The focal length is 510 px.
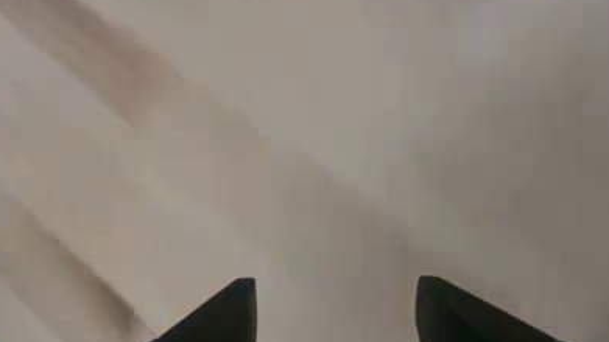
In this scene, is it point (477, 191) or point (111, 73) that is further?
point (111, 73)

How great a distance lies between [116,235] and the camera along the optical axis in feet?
0.626

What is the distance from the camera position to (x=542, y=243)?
12.2 cm

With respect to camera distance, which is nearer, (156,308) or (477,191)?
(477,191)

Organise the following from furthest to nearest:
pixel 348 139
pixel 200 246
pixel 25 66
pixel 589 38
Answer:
pixel 25 66, pixel 200 246, pixel 348 139, pixel 589 38

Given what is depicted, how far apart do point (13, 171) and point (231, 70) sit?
124 millimetres

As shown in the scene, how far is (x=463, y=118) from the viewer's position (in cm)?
12.6

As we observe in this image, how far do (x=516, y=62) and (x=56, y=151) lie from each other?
0.169 meters

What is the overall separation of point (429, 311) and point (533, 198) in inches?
1.77

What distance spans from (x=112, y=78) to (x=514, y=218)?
0.138 meters

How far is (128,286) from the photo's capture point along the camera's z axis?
193 millimetres

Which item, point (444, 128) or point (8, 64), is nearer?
point (444, 128)

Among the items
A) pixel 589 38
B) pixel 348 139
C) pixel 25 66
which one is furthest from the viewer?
pixel 25 66

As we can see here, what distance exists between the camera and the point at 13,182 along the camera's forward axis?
0.215 m

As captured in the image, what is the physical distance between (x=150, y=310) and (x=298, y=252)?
0.074m

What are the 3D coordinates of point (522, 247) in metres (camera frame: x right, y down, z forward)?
(0.054, 0.019, 0.124)

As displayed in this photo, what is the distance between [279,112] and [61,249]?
123mm

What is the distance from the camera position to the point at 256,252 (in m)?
0.161

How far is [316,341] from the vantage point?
0.156 m

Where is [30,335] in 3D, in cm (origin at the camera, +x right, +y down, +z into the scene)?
(-13.2, 7.9, 23.1)

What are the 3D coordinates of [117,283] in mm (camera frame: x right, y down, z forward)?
(-75, 45, 195)

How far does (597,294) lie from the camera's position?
4.65 inches

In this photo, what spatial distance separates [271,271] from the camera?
160 mm
